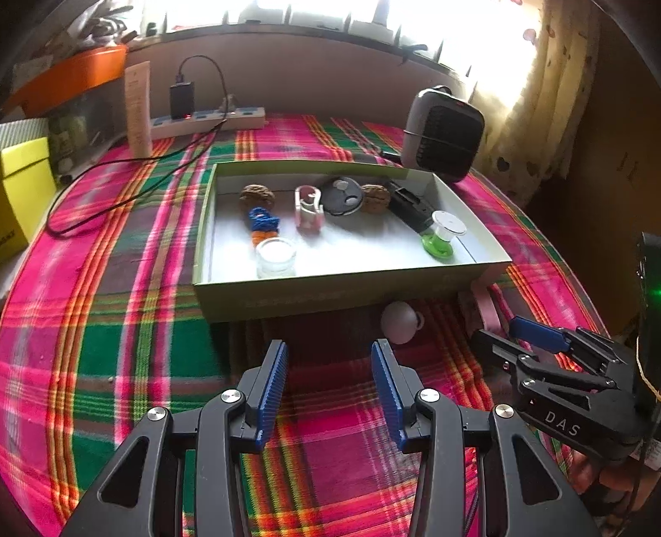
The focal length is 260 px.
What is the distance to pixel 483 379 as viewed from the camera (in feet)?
0.477

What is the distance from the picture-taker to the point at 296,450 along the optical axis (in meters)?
0.103

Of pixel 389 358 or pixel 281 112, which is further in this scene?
pixel 281 112

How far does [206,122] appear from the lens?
34.6 centimetres

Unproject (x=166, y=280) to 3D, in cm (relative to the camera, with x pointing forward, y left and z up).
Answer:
(15.5, 11.6, -0.7)

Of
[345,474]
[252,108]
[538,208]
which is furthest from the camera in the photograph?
[538,208]

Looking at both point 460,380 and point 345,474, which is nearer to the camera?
point 345,474

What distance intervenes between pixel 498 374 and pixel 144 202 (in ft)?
1.163

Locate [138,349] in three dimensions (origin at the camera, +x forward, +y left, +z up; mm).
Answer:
(118, 117, -48)

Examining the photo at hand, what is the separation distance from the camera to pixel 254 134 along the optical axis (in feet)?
1.186

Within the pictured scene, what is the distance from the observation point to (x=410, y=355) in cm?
15.2

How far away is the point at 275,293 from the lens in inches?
5.15

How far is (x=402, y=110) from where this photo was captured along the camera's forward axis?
58.9cm

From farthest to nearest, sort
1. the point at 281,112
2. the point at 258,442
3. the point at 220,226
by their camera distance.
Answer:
the point at 281,112 → the point at 220,226 → the point at 258,442

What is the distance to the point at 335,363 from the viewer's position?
14.1cm

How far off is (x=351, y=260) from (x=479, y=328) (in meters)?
0.112

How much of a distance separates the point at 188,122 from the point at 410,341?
0.451m

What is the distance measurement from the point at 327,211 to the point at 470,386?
18.3 cm

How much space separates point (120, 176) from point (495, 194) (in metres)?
0.612

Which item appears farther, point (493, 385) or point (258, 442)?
point (493, 385)

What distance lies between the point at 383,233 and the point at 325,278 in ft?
0.380

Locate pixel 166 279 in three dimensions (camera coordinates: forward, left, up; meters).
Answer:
(0.156, 0.116, -0.006)

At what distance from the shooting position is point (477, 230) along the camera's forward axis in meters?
0.225
